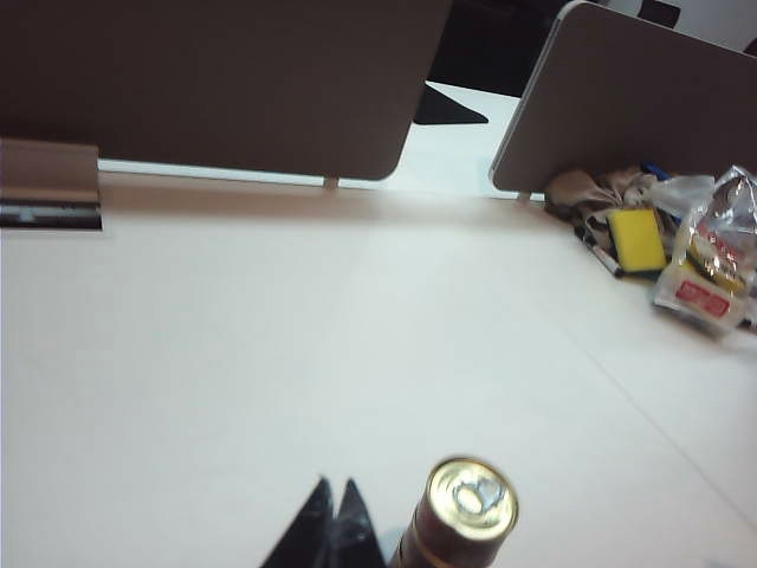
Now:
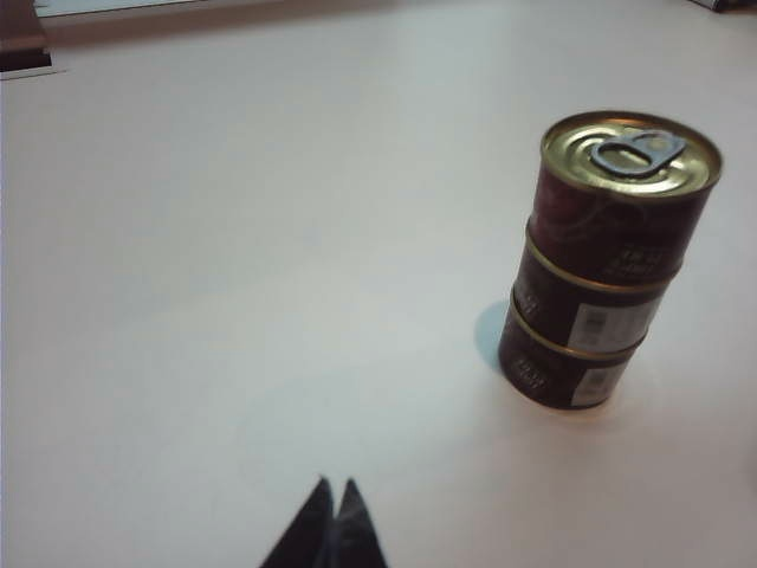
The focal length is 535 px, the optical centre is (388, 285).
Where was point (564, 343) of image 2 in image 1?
out of view
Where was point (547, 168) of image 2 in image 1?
[427, 496]
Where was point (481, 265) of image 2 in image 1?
[393, 494]
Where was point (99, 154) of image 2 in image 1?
[134, 334]
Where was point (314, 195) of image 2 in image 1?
[287, 406]
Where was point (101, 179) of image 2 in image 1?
[133, 360]
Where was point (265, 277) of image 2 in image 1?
[242, 478]
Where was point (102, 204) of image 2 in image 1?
[132, 386]
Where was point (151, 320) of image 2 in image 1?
[159, 502]
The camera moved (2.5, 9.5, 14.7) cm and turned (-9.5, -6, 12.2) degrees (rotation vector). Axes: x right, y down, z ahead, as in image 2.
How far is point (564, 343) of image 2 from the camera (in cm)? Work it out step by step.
In image 1: out of view, so can't triangulate
Estimated depth ≈ 19.8 cm
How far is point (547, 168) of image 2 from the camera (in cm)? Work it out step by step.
In image 1: (427, 496)
Lens distortion: small
Corrected for the turn = (427, 496) rotated by (9.5, 6, -12.2) degrees = (514, 384)
Disparity in y = 384 − 168 = 216 px
Pixels from centre = 384 − 285 = 99 px
Depth = (focal length × move down − pixels from centre × move ahead) / disparity = (535 × 9.5 − 99 × 14.7) / 216 = (5082.5 − 1455.3) / 216 = 3627.2 / 216 = 16.8 cm
